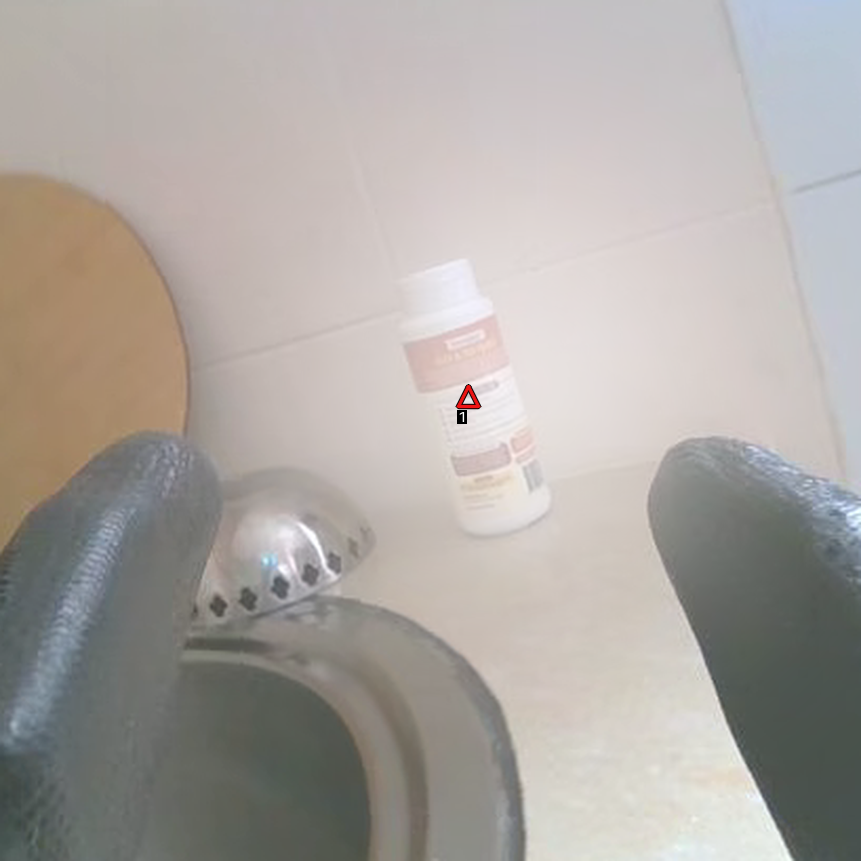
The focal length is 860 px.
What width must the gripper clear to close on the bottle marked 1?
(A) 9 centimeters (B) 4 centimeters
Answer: B
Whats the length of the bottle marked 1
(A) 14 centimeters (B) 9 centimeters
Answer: A
